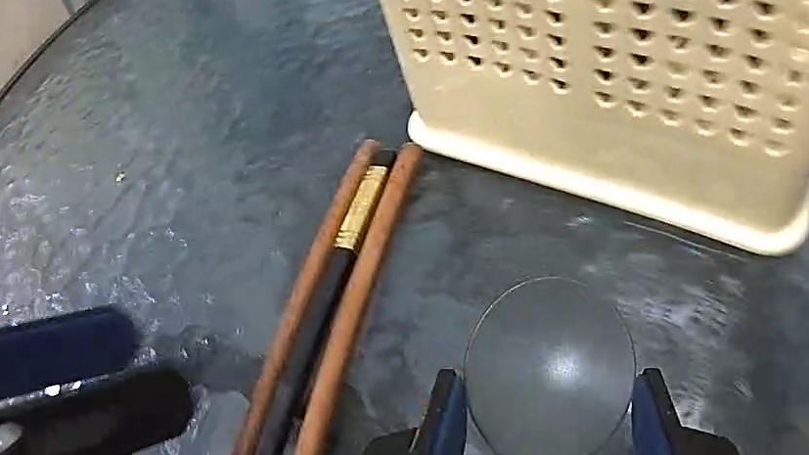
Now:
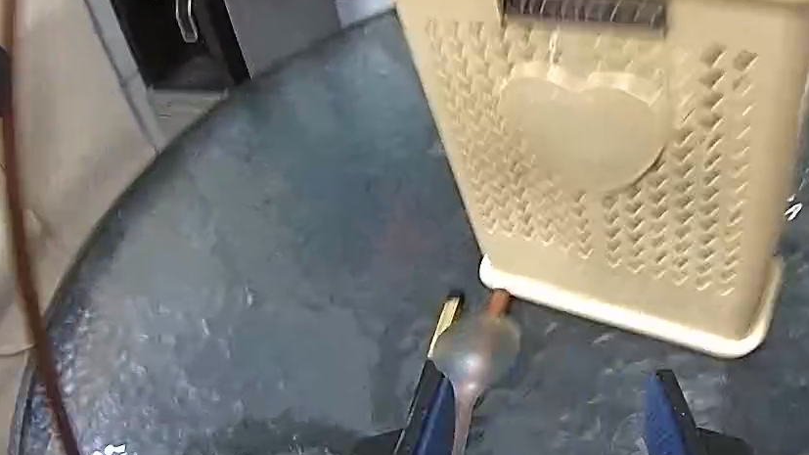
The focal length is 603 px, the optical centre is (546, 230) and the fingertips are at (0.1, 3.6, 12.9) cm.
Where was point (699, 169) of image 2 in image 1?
out of view
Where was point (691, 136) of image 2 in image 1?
out of view
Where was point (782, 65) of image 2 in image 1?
out of view
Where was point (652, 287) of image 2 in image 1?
[662, 141]
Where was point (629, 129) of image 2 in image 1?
out of view
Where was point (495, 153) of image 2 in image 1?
out of view
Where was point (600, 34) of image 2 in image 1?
out of view
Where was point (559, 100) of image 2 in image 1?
out of view
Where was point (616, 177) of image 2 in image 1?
out of view
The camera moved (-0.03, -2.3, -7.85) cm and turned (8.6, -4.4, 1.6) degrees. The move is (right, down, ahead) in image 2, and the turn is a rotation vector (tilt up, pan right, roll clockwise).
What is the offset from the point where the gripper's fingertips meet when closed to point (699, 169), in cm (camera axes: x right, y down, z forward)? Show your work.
Match in image 1: out of view, so can't triangulate
Depth by eye ≈ 18.1 cm
Right of the camera = (x - centre x) · depth / focal length = (699 - 546) · 18.1 / 603 = 4.6 cm
Down from the camera = (y - centre y) · depth / focal length = (169 - 230) · 18.1 / 603 = -1.8 cm
From the fingertips = (right, down, depth) - fingertips = (4.6, -1.8, 18.1) - (0.1, 3.6, 12.9) = (4.5, -5.4, 5.2) cm
Between the fingers? no
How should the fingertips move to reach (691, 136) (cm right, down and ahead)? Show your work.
Match in image 1: out of view, so can't triangulate
Depth by eye ≈ 17.4 cm
Right of the camera = (x - centre x) · depth / focal length = (691 - 546) · 17.4 / 603 = 4.2 cm
Down from the camera = (y - centre y) · depth / focal length = (136 - 230) · 17.4 / 603 = -2.7 cm
From the fingertips = (right, down, depth) - fingertips = (4.2, -2.7, 17.4) - (0.1, 3.6, 12.9) = (4.1, -6.3, 4.5) cm
Between the fingers? no
